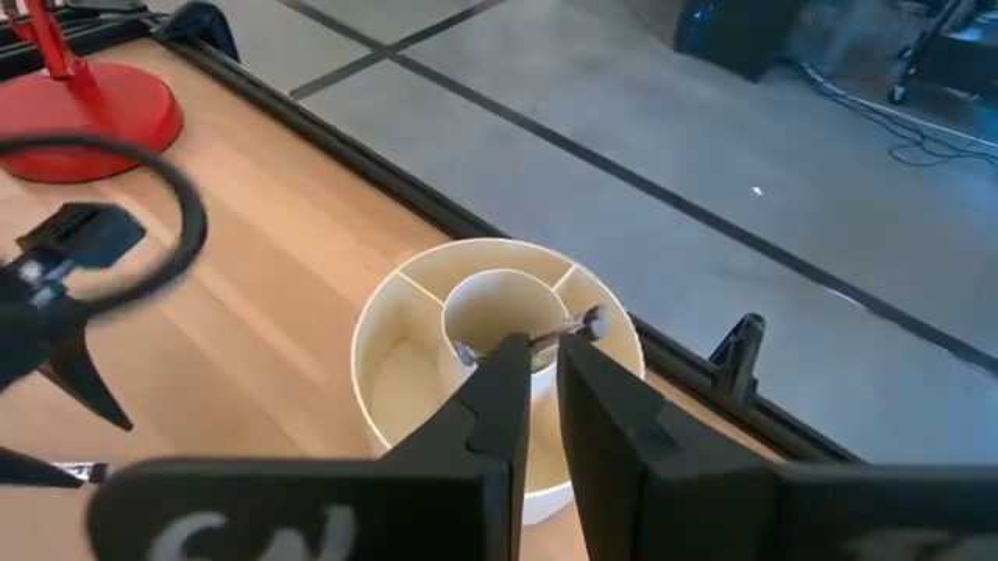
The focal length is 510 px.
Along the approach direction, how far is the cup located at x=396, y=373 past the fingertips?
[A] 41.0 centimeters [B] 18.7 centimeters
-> B
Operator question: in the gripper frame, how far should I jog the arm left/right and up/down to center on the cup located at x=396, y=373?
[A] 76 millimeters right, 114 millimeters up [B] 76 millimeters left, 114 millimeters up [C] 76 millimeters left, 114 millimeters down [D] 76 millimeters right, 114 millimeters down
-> C
